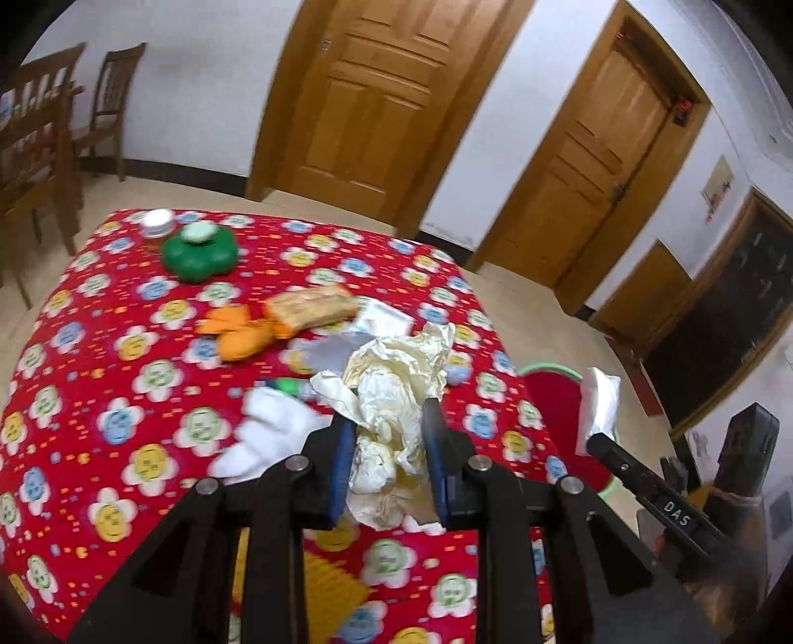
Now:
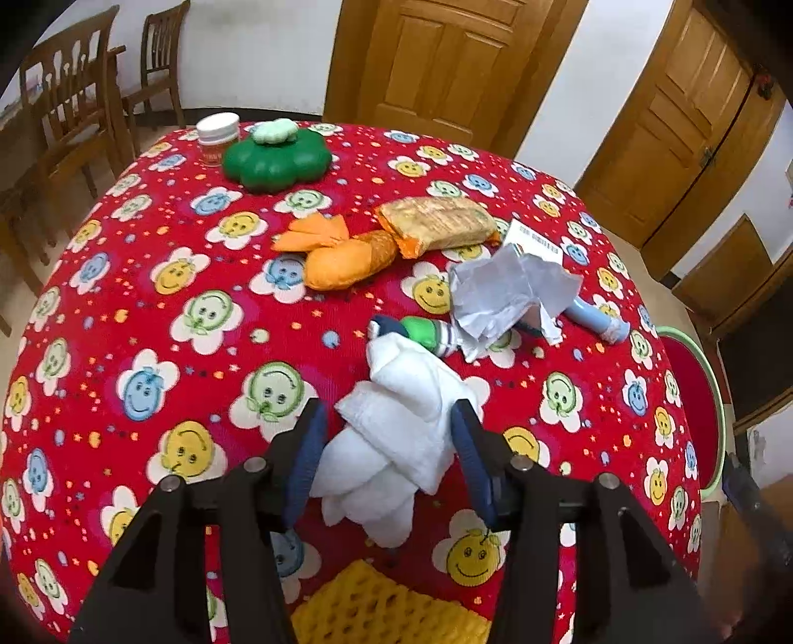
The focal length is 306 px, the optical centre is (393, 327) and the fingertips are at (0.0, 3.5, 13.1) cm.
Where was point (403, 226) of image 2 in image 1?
[281, 315]
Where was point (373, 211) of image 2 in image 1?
[265, 301]
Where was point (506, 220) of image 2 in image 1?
[371, 296]
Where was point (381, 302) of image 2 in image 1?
[266, 367]
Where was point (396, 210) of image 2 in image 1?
[278, 302]
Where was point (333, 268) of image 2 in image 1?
[234, 347]
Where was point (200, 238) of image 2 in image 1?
[148, 319]
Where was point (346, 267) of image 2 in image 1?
[242, 346]
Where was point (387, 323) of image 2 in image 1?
[265, 382]
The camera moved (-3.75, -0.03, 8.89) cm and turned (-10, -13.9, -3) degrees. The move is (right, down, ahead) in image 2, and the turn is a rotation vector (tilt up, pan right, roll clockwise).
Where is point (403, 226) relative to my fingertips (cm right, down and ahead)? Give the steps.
Match in image 1: (281, 315)
Lens distortion: too large to triangulate
Depth by eye ≈ 17.0 cm
Right of the camera ≈ 0.6 cm
Down from the camera ≈ -5.9 cm
From the fingertips = (right, down, depth) - fingertips = (0.6, -5.9, 17.0) - (0.0, 3.5, 13.1) = (0.6, -9.4, 3.9) cm
Would closing now pinch that exact spot? no
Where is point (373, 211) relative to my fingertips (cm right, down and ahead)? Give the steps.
Match in image 1: (265, 301)
Lens distortion: too large to triangulate
Depth by eye ≈ 20.9 cm
Right of the camera ≈ -1.4 cm
Down from the camera ≈ -8.4 cm
From the fingertips = (right, down, depth) - fingertips = (-1.4, -8.4, 20.9) - (0.0, 3.5, 13.1) = (-1.4, -11.9, 7.8) cm
Would closing now pinch that exact spot? no
